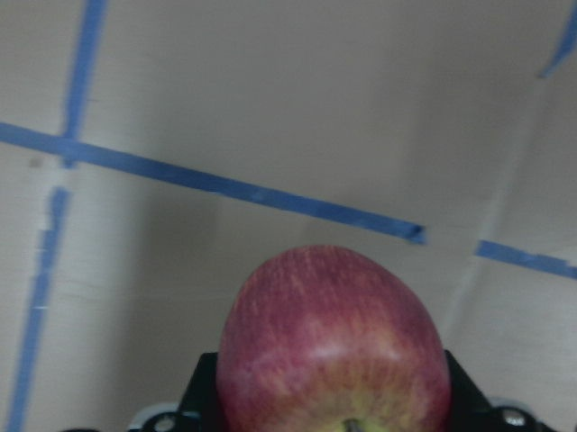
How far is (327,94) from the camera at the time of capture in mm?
222

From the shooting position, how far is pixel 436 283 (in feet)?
0.816

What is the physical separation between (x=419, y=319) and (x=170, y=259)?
0.147 m

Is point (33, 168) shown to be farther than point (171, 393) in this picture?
No

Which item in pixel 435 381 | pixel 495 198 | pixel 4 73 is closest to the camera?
pixel 435 381

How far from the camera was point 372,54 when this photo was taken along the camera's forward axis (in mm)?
220

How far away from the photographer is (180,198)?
228 millimetres

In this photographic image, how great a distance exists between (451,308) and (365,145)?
113 millimetres

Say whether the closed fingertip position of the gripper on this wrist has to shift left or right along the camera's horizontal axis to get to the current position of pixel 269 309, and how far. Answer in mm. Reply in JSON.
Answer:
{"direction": "left", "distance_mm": 19}

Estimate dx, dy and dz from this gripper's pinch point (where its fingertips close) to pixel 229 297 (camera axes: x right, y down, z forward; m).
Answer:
(-0.048, -0.011, 0.082)

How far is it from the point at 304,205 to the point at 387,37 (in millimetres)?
99

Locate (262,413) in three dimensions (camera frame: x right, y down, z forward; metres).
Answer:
(-0.008, 0.057, 0.121)

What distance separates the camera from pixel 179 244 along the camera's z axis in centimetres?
23.3

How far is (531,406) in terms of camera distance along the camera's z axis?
27.1 cm

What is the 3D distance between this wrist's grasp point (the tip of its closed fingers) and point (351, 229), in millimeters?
96

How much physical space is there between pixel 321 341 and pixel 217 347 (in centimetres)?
13.9

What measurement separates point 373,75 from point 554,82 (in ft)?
0.333

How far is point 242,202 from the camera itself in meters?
0.231

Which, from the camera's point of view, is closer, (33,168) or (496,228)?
(33,168)

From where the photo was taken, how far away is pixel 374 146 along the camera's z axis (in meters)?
0.229

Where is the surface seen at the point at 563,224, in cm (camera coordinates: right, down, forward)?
(16.1, 0.4, 24.7)

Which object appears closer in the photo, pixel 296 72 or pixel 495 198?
pixel 296 72

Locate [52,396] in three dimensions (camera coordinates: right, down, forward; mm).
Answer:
(-141, 106, 247)

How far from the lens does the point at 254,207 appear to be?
0.232 m

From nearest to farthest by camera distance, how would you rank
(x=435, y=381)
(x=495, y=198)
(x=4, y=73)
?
(x=435, y=381), (x=4, y=73), (x=495, y=198)

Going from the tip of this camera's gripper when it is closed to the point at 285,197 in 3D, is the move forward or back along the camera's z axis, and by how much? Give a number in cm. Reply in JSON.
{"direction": "forward", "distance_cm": 7.2}

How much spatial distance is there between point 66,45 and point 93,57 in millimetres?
14
